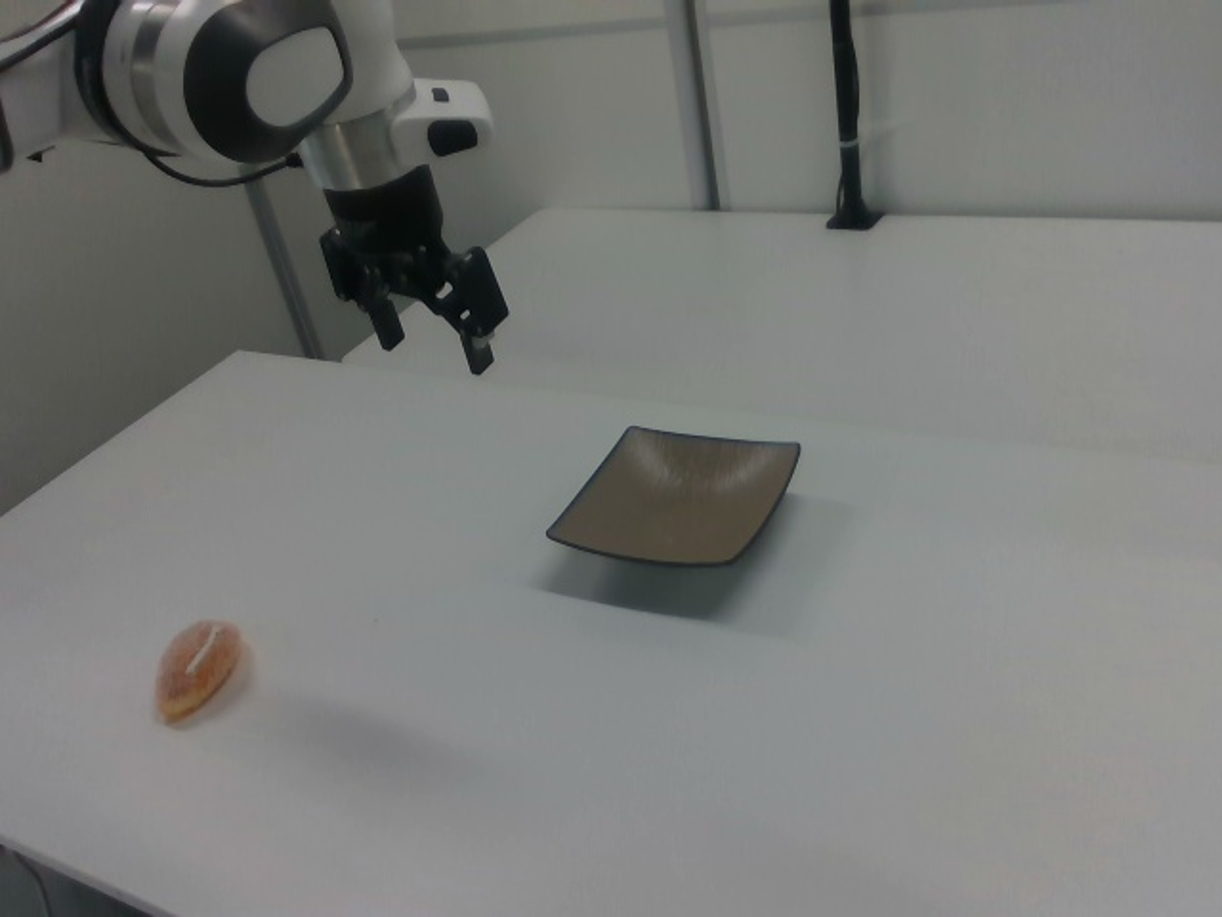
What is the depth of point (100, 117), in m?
0.692
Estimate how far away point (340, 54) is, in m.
0.685
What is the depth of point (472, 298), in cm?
82.0
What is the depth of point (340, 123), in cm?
73.6
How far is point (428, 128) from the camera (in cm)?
76.1
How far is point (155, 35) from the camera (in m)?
0.643
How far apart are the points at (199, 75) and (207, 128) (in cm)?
2.9
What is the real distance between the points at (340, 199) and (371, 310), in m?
0.128
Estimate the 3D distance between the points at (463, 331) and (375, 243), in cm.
9.2
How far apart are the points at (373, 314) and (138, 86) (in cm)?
28.0
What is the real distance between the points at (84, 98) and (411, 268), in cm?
23.7
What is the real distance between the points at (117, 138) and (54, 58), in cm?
5.5
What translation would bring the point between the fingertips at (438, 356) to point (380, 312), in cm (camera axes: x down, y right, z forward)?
-3.4, -4.4, -0.3
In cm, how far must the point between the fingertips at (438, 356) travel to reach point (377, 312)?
5.8
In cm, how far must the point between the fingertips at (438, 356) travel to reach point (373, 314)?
6.0
